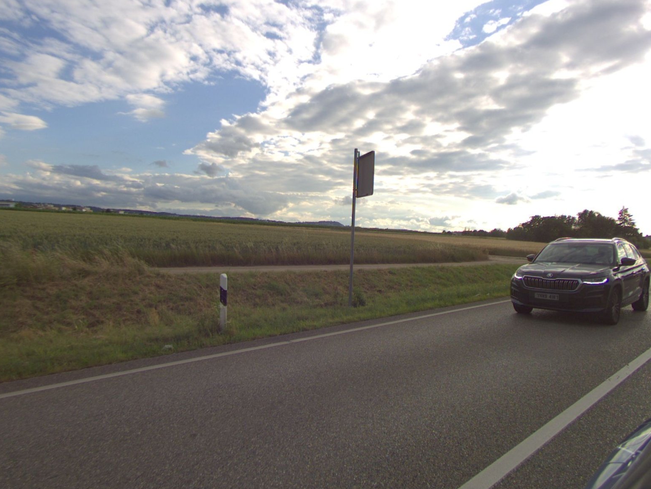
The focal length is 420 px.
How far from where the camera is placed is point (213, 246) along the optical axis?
1641cm

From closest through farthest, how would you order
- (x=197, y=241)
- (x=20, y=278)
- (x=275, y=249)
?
1. (x=20, y=278)
2. (x=197, y=241)
3. (x=275, y=249)

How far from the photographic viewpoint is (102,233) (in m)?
15.8

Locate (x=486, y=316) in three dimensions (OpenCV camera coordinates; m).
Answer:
(3.29, 1.42, 8.87)

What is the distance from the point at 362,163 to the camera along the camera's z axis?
34.7ft

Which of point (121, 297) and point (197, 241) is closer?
point (121, 297)

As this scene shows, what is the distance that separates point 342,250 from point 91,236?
11.0m

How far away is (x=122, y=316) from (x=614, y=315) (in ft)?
31.3

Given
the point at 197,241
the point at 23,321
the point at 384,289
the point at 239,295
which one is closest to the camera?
the point at 23,321

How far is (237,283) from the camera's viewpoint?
36.1ft

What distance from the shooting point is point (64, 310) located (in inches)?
305

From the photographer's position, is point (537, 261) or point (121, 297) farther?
point (537, 261)

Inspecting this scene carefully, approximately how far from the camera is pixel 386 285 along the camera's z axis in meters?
14.4

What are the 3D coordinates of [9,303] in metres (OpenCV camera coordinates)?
(-5.89, 1.07, 7.38)

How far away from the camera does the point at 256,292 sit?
10.9m

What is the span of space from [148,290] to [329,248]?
37.5 ft

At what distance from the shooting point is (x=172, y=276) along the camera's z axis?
1049cm

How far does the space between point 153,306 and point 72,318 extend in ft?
5.44

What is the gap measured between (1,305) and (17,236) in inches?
289

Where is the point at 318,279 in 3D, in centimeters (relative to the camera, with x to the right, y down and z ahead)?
(-24, 105, 1301)

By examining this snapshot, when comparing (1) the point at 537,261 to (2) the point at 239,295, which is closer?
(1) the point at 537,261

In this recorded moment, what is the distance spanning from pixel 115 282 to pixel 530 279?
8.94 m

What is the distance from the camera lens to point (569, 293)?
8406 millimetres
